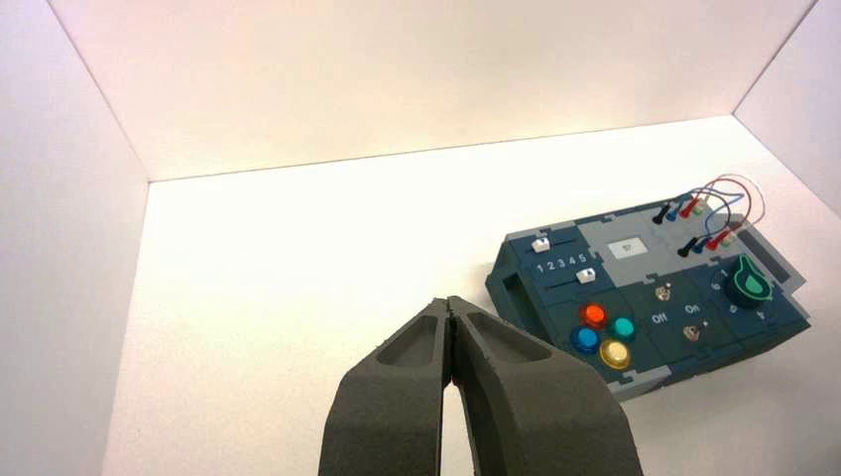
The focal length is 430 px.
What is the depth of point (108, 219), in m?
0.536
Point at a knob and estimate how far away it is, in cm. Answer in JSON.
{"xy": [749, 287], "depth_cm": 50.2}
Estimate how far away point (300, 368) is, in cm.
52.2
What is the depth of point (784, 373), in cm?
55.3
